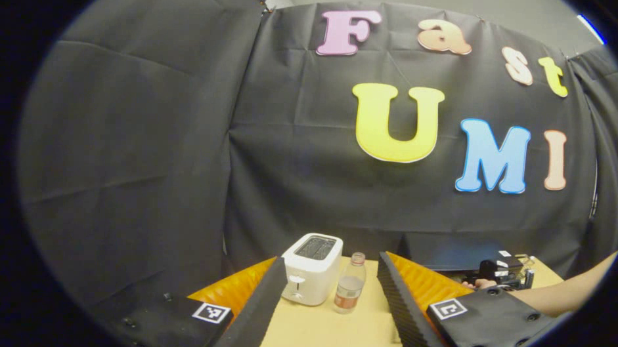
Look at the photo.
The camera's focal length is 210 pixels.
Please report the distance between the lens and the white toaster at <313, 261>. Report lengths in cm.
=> 50.0 cm
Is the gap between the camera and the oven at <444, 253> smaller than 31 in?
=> yep
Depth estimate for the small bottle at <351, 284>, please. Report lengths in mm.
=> 442 mm
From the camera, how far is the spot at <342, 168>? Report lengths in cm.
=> 78.7 cm
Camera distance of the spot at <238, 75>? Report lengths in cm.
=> 80.1 cm
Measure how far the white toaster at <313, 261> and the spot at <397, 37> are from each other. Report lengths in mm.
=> 1047 mm
